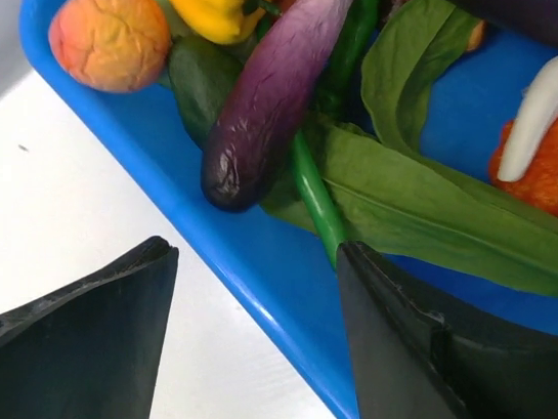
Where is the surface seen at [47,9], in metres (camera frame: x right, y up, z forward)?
(-0.156, 0.135, 0.286)

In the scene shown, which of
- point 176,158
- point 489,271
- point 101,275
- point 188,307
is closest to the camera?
point 101,275

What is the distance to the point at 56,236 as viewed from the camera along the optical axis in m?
0.440

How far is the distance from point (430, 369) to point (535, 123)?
193mm

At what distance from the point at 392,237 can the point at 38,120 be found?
1.300ft

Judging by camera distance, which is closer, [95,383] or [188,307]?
[95,383]

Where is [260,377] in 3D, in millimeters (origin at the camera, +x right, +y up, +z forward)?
(-15, -133, 354)

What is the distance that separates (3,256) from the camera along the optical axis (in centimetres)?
46.9

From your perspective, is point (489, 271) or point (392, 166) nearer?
point (489, 271)

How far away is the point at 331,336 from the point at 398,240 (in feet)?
0.219

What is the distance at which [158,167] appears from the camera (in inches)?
9.59

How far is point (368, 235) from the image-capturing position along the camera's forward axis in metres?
0.254

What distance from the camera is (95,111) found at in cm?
25.9

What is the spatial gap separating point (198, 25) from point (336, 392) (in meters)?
0.214

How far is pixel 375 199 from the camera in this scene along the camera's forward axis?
9.61 inches

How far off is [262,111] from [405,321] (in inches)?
6.14

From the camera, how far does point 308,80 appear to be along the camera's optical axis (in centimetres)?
22.8

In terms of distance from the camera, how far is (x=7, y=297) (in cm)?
46.5

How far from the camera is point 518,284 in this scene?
0.694 feet

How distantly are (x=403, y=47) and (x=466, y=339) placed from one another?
0.240 m

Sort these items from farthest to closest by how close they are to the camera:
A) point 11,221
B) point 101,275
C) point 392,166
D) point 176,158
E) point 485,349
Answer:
1. point 11,221
2. point 176,158
3. point 392,166
4. point 101,275
5. point 485,349

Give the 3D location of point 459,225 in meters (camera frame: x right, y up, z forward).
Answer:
(0.090, -0.008, 0.224)

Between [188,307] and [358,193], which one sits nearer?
[358,193]
